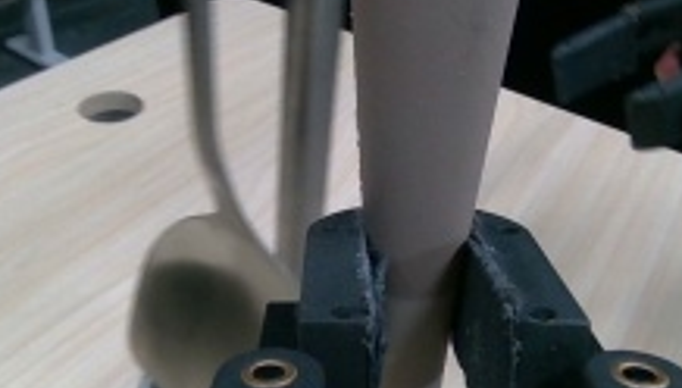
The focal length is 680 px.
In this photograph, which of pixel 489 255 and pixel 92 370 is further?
pixel 92 370

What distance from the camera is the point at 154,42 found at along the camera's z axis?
64.2cm

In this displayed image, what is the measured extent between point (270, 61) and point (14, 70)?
5.040 ft

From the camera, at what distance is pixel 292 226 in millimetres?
264

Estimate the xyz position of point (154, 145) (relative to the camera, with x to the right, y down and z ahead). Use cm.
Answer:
(-13.8, -3.6, 50.9)

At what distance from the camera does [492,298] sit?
8.2 cm

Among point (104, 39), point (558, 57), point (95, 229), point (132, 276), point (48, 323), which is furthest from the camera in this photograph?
point (104, 39)

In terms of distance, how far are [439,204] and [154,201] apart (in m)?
0.395

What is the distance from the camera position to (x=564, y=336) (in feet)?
0.239

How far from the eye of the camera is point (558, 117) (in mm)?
595

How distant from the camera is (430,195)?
0.087m

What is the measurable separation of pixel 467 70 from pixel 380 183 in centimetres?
2.0

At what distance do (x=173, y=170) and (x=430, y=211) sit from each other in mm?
421

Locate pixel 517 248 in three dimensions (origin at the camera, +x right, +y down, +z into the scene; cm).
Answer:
(2.4, 0.8, 9.2)

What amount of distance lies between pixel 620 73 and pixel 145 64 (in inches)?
16.89

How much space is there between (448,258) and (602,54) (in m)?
0.235

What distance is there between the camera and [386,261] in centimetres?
9.4

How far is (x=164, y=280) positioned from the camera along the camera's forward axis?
23.0 centimetres

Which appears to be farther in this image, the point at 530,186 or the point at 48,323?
the point at 530,186

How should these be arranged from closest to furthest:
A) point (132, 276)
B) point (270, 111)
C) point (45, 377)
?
1. point (45, 377)
2. point (132, 276)
3. point (270, 111)

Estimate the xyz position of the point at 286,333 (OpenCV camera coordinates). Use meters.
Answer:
(-0.007, 0.018, 0.086)

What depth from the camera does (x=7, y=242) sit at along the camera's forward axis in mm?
414

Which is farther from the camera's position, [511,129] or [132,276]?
[511,129]
